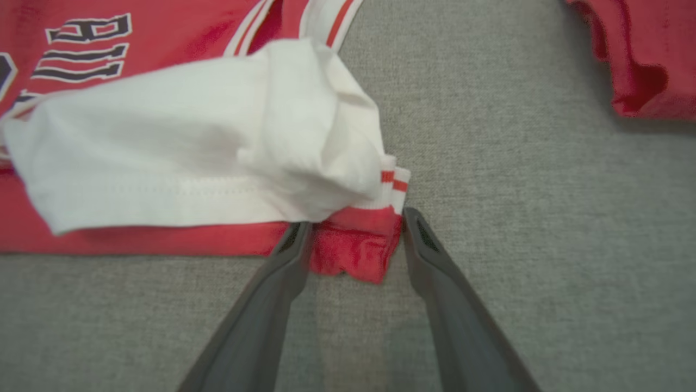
| deeper object, the spot at (x=423, y=173) vs the spot at (x=511, y=327) | the spot at (x=423, y=173) |
| the spot at (x=267, y=229) observed depth | 9.5 centimetres |
| the spot at (x=155, y=18) vs the spot at (x=124, y=80) nearer | the spot at (x=124, y=80) |
| the spot at (x=260, y=98) distance to camera | 8.5 centimetres |
